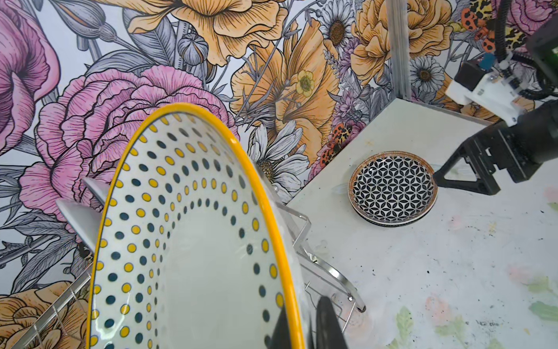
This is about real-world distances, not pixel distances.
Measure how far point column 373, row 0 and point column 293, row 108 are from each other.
~34.8 centimetres
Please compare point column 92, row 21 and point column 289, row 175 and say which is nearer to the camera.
It looks like point column 92, row 21 is nearer.
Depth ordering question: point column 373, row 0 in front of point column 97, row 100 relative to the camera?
No.
